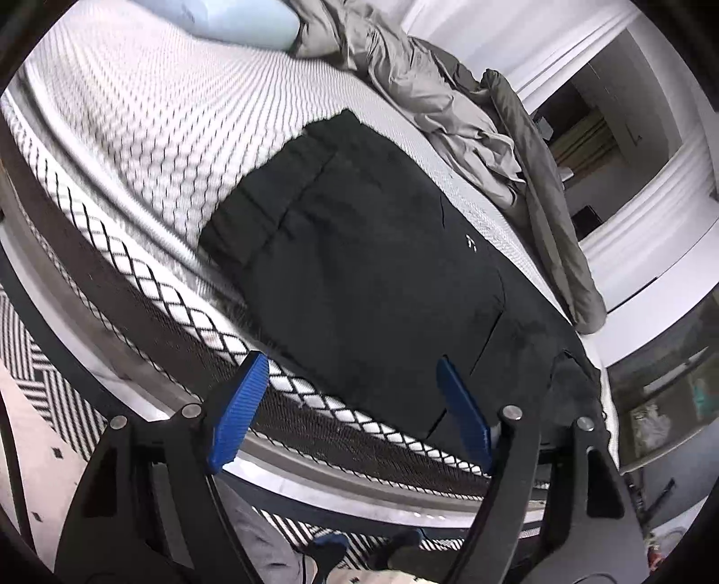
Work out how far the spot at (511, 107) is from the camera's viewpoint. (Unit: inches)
32.1
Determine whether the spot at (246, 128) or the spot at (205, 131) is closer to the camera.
spot at (205, 131)
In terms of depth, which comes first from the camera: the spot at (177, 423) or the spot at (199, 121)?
spot at (177, 423)
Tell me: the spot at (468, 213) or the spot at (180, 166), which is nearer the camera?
spot at (180, 166)
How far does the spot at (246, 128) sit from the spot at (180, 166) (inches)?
4.1
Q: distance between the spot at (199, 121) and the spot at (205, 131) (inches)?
0.7
